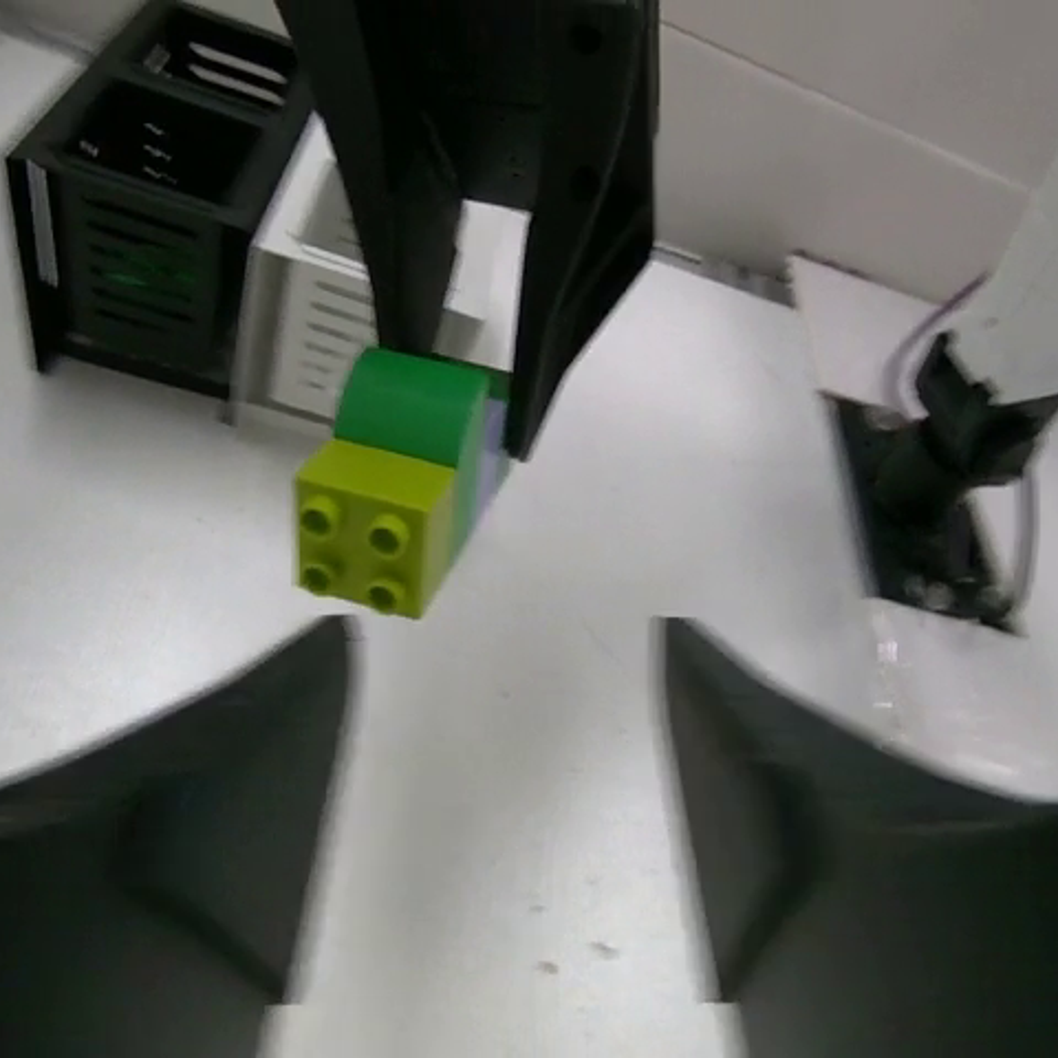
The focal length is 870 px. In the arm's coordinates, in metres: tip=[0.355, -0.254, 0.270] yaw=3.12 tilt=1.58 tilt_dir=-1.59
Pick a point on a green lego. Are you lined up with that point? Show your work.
Green lego: at (375, 512)
Spot straight below the gripper: (331, 978)
Gap right in the image: about -0.024 m (as if seen from straight overhead; perspective puts the point's pixel right of the landing spot)
Gap up in the image: about 0.041 m
Image right, in the arm's axes = (cos(yaw), sin(yaw)) = (cos(3.12), sin(3.12)) = (-1.000, 0.022)
Image up, in the arm's axes = (-sin(yaw), cos(yaw)) = (-0.022, -1.000)
Move = gap right * image right + gap up * image up = -0.024 * (-1.000, 0.022) + 0.041 * (-0.022, -1.000) = (0.023, -0.042) m
New position = tip + move = (0.355, -0.254) + (0.023, -0.042) = (0.378, -0.296) m
Length of the move = sqrt(0.023^2 + (-0.042)^2) = 0.048 m
Lined up (within 0.02 m)? 0.048 >= 0.02, so no
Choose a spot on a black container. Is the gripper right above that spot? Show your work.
Black container: at (164, 252)
Spot straight below the gripper: (331, 978)
Gap right in the image: about -0.134 m
Gap up in the image: about 0.282 m
Image right, in the arm's axes = (cos(yaw), sin(yaw)) = (cos(3.12), sin(3.12)) = (-1.000, 0.022)
Image up, in the arm's axes = (-sin(yaw), cos(yaw)) = (-0.022, -1.000)
Move = gap right * image right + gap up * image up = -0.134 * (-1.000, 0.022) + 0.282 * (-0.022, -1.000) = (0.128, -0.285) m
New position = tip + move = (0.355, -0.254) + (0.128, -0.285) = (0.483, -0.539) m
Length of the move = sqrt(0.128^2 + (-0.285)^2) = 0.312 m
Lined up (within 0.02 m)? 0.312 >= 0.02, so no
